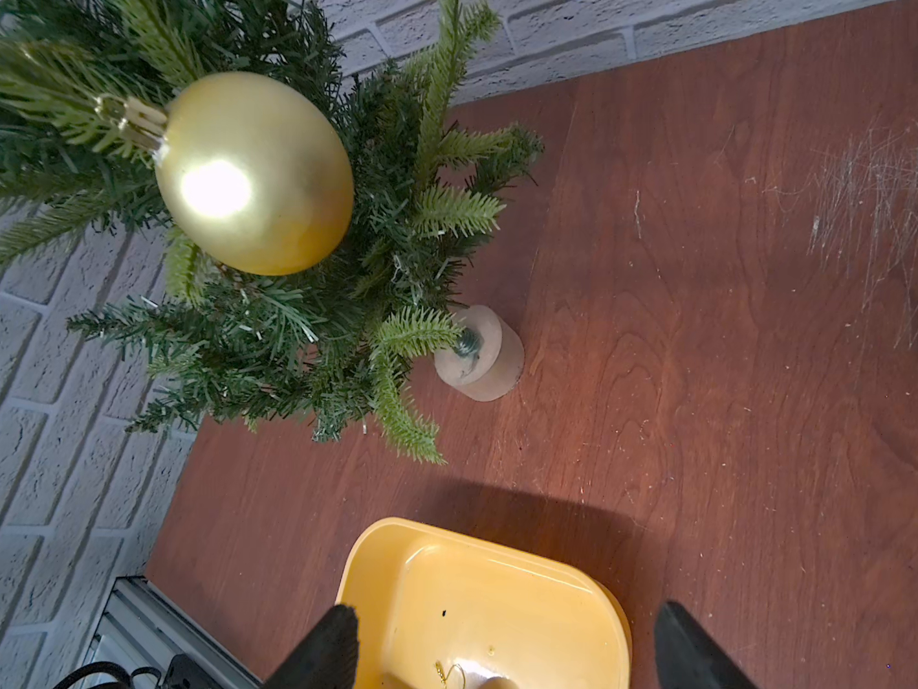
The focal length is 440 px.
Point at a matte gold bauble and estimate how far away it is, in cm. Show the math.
Pixel: (253, 168)
Opposite edges: (190, 238), (318, 109)
Span in the image = √((318 - 190)² + (238 - 109)²) = 182 px
Actual span ≈ 5.4 cm
Depth = focal length · actual span / span in the image = 440 · 5.4 / 182 = 13.1 cm
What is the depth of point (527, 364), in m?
0.424
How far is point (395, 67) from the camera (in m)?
0.217
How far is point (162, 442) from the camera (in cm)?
70.2
